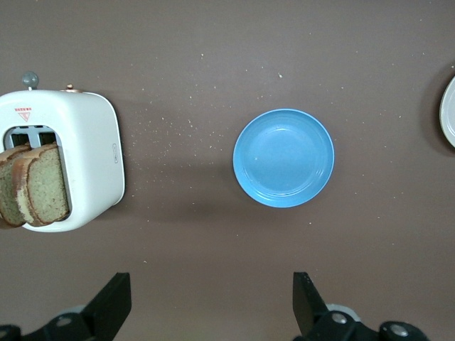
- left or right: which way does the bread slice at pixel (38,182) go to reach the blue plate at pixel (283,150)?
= right
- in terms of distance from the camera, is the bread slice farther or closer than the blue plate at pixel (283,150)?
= closer
